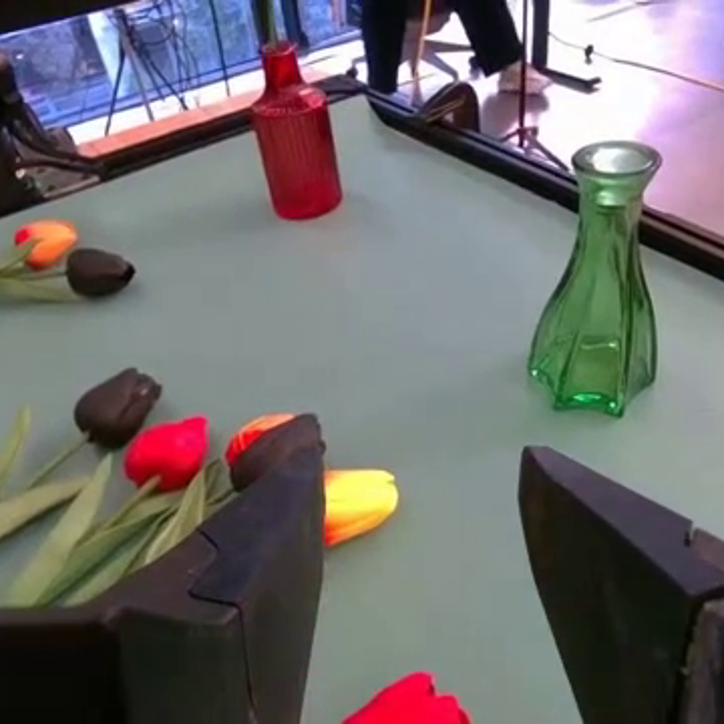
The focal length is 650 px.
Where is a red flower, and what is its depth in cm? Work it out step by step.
Pixel: (167, 449)
Edges: (125, 454), (204, 454)
Apparent span = 204 - 125 = 79 px
Physical span ≈ 3.9 cm
Depth = focal length * physical span / apparent span = 650 * 3.9 / 79 = 32.1 cm
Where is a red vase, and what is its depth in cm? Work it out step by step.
Pixel: (292, 113)
Edges: (279, 43), (306, 217)
Apparent span = sqrt((306 - 279)^2 + (217 - 43)^2) = 176 px
Physical span ≈ 12.9 cm
Depth = focal length * physical span / apparent span = 650 * 12.9 / 176 = 47.6 cm
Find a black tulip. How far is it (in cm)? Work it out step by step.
Pixel: (113, 409)
Edges: (89, 437), (144, 374)
Apparent span = sqrt((144 - 89)^2 + (437 - 374)^2) = 84 px
Physical span ≈ 4.4 cm
Depth = focal length * physical span / apparent span = 650 * 4.4 / 84 = 34.0 cm
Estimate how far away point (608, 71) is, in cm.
310.5
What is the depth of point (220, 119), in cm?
68.8
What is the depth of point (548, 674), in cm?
24.0
